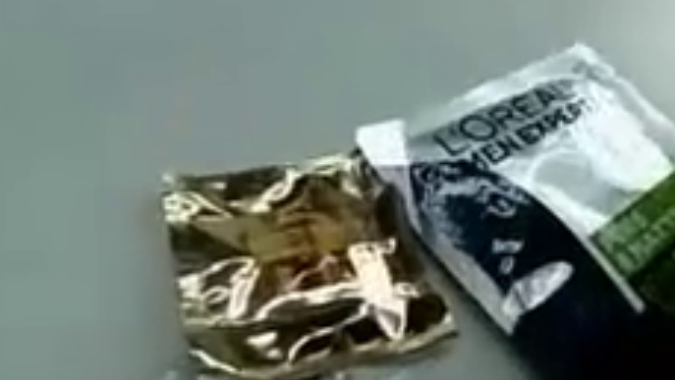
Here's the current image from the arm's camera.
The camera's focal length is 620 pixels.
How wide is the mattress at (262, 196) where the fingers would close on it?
I can't tell, because I don't see any mattress.
